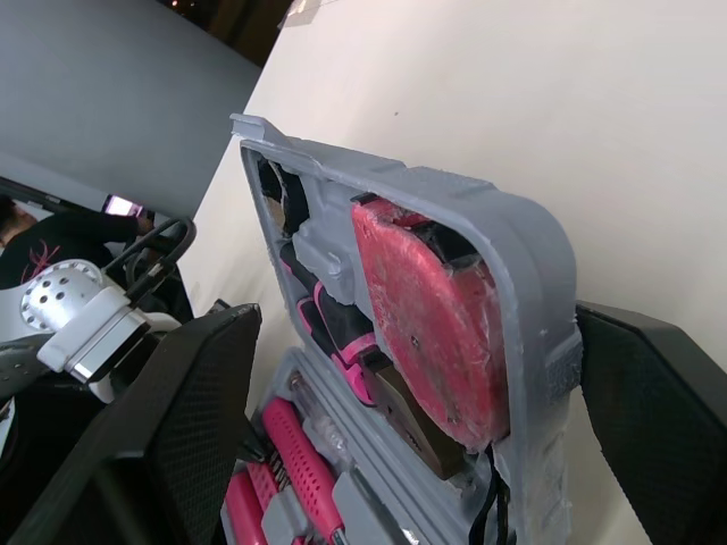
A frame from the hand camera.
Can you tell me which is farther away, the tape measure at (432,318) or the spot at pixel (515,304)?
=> Probably the tape measure at (432,318).
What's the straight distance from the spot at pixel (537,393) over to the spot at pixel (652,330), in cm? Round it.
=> It's about 2 centimetres.
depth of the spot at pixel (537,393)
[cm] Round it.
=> Close to 8 centimetres.
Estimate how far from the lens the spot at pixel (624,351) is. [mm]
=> Depth: 75 millimetres.
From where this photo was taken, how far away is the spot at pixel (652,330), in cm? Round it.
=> Looks like 7 centimetres.
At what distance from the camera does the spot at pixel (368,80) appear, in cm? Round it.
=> I'd say 35 centimetres.
